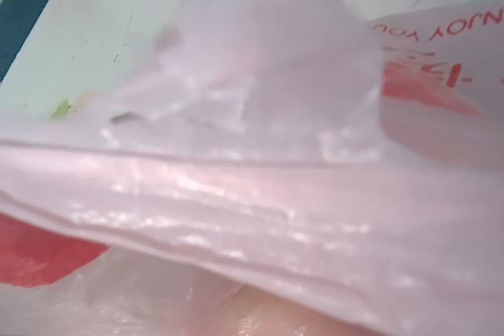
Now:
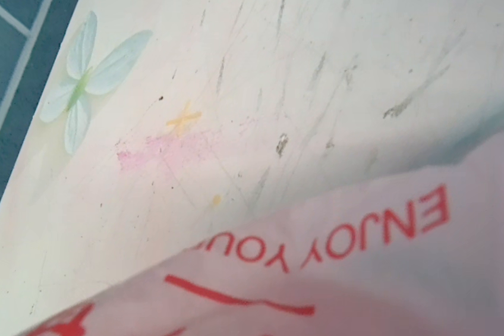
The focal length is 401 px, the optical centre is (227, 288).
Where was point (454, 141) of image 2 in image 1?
[467, 0]
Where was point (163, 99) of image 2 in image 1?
out of view
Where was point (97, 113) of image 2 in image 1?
out of view
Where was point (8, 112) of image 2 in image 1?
out of view
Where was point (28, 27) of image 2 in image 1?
out of view
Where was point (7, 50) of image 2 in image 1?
out of view
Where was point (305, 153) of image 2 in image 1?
out of view
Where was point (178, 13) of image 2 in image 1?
out of view
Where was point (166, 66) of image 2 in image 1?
out of view
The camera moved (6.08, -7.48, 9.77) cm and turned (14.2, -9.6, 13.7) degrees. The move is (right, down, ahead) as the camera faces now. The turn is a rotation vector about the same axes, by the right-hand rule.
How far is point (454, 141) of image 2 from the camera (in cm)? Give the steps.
In image 1: (467, 0)
Lens distortion: small, but non-square pixels can throw off triangulation
Estimated depth: about 11.6 cm
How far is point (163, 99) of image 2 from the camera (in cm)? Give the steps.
In image 1: out of view, so can't triangulate
Estimated depth: about 21.1 cm
